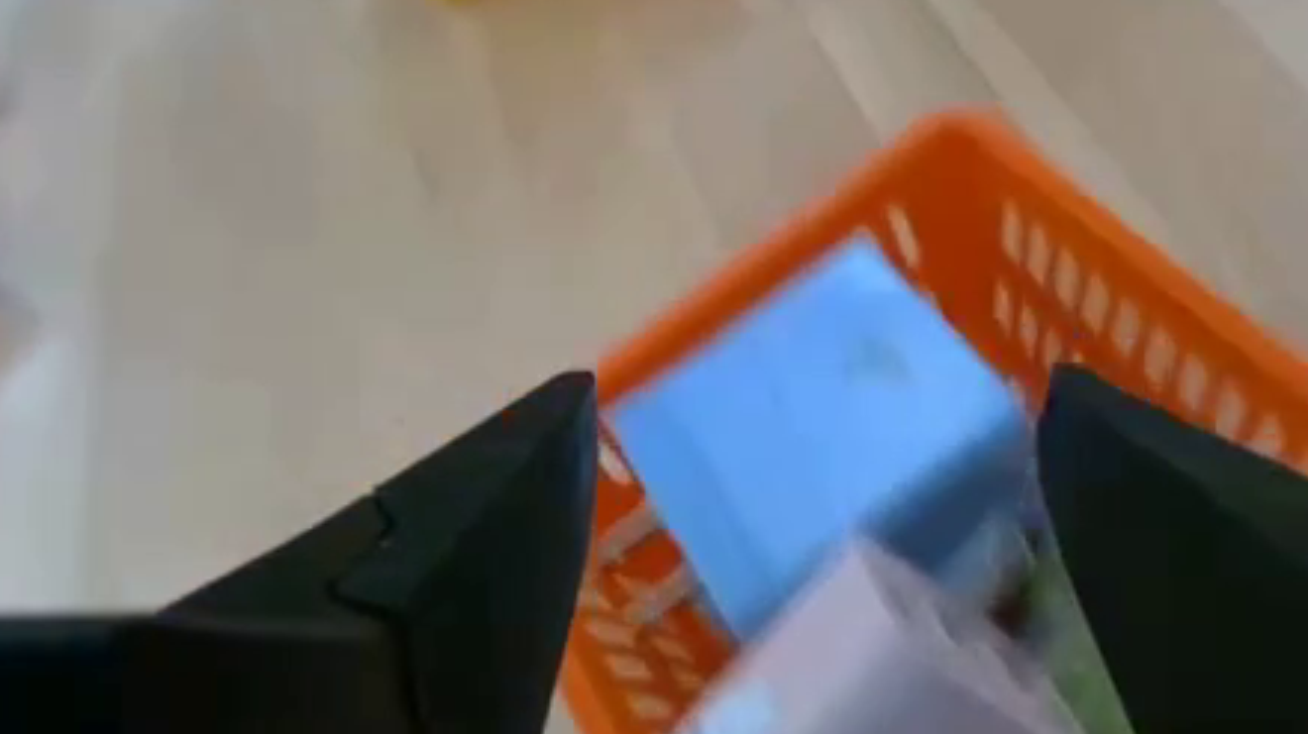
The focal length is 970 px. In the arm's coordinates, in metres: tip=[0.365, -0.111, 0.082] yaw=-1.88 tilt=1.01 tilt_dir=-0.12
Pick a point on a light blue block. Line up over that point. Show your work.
Light blue block: at (816, 435)
Spot straight below the gripper: (882, 521)
Offset right in the image ≈ -0.009 m
Offset up in the image ≈ 0.014 m
Image right, in the arm's axes = (cos(yaw), sin(yaw)) = (cos(-1.88), sin(-1.88)) = (-0.304, -0.953)
Image up, in the arm's axes = (-sin(yaw), cos(yaw)) = (0.953, -0.304)
Move = offset right × image right + offset up × image up = -0.009 × (-0.304, -0.953) + 0.014 × (0.953, -0.304) = (0.016, 0.004) m
Goal = tip + move = (0.365, -0.111) + (0.016, 0.004) = (0.381, -0.107) m
Length of the move = √(0.016² + 0.004²) = 0.016 m
Lined up to begin with (within 0.02 m)? 0.016 < 0.02, so yes
